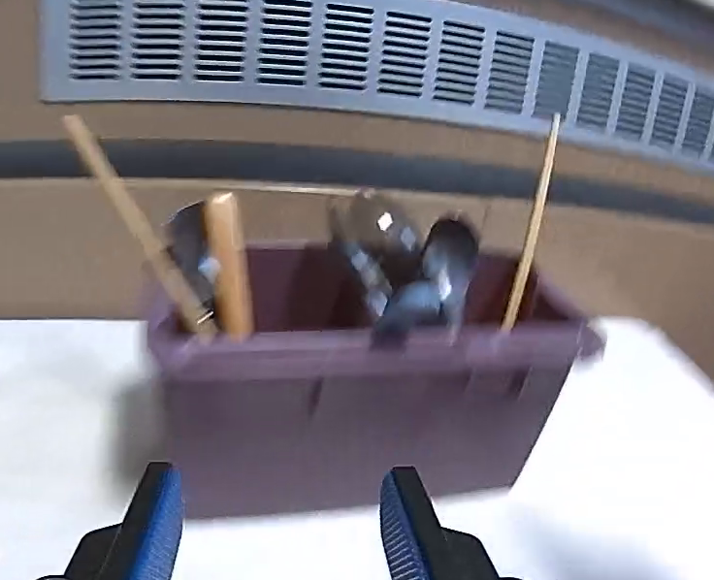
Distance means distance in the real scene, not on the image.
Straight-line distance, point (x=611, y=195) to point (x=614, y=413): 174 millimetres.
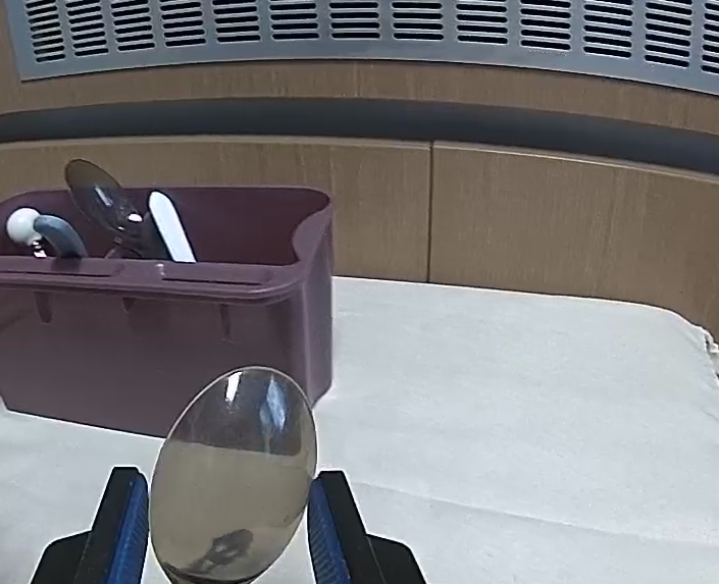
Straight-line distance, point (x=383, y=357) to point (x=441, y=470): 90 millimetres.
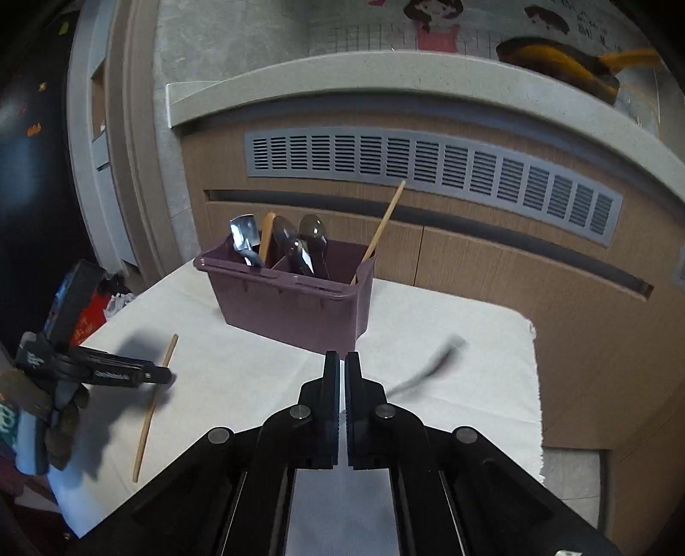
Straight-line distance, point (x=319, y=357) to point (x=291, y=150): 300 millimetres.
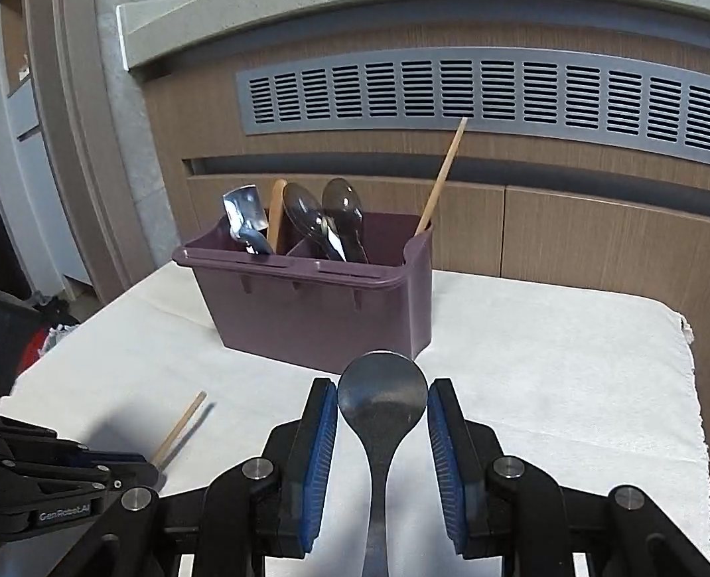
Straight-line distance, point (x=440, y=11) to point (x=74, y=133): 476 millimetres.
